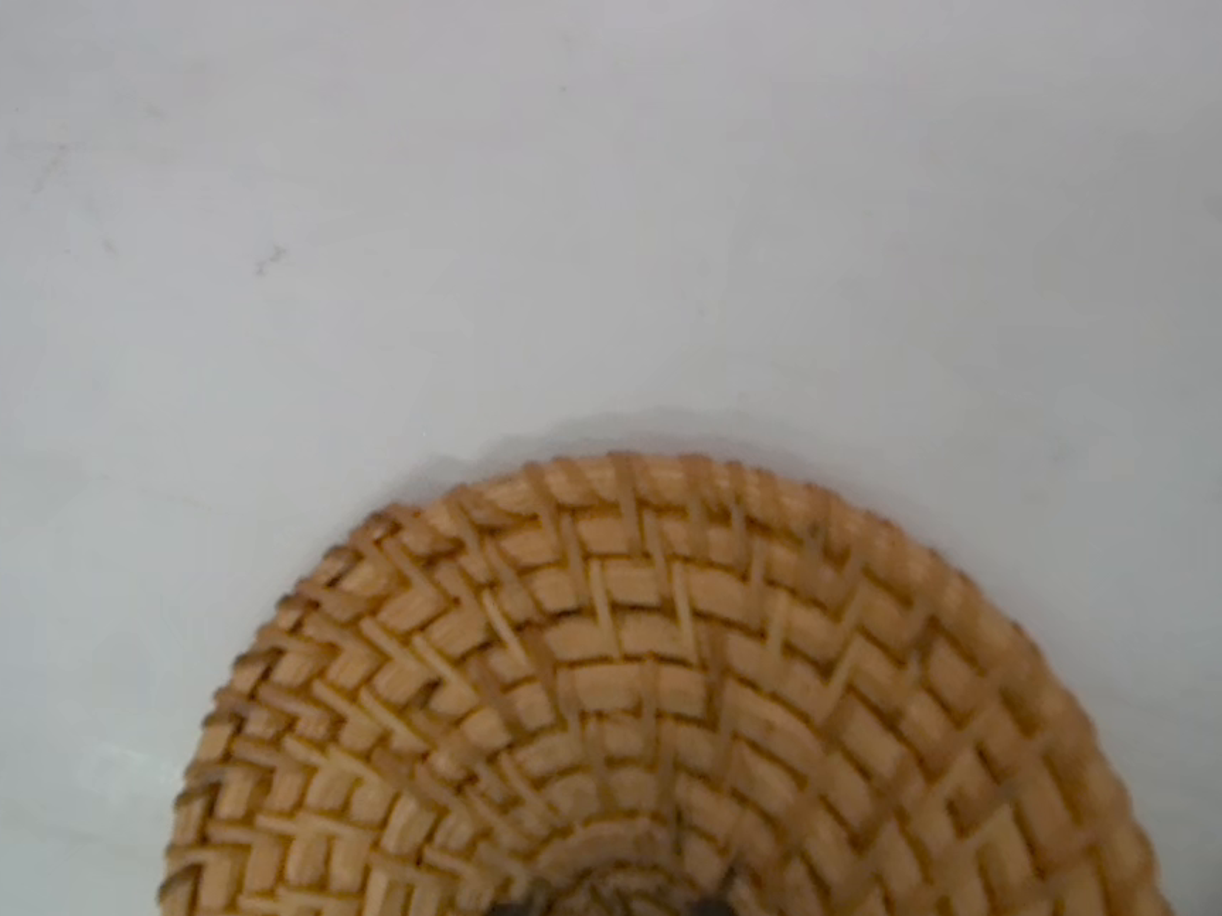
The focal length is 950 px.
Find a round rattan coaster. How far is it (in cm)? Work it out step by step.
Position in the image: (612, 678)
Edge pixels: (164, 887), (1156, 887)
Apparent size = 1156 - 164 = 992 px
Real size ≈ 9.6 cm
Depth = focal length · real size / apparent size = 950 · 9.6 / 992 = 9.2 cm
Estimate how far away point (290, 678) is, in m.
0.099
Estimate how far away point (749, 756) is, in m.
0.089
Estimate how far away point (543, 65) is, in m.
0.105
